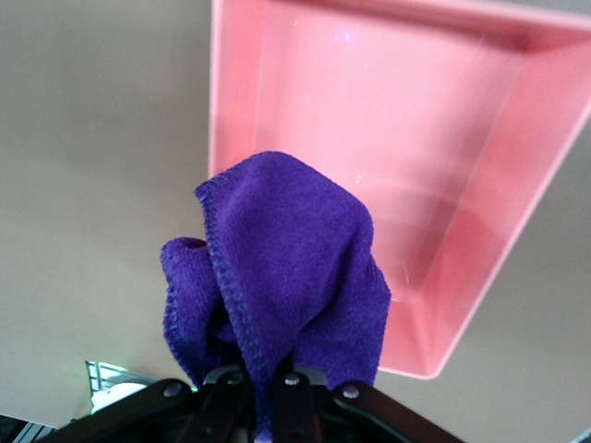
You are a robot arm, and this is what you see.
Query: Which is at a greater distance from the camera, point (55,381) or point (253,310)?
Result: point (55,381)
Query: What's the distance from my viewpoint to point (315,340) (centimeters)? No need to be exact. Just the number.
Result: 15
Query: depth of point (536,333)
Measure in centimeters. No need to be exact. Just the number.
Result: 44
Query: Estimate the camera's range to point (390,41). Measure in centimeters. No need to be exact. Just the number.
Result: 30
Query: Where along the depth axis is point (531,277), counting from the camera (centimeters)? No need to be exact. Just the number.
Result: 40
Query: what depth is point (86,149) at
Measure in centimeters. No need to be exact. Just the number.
Result: 39
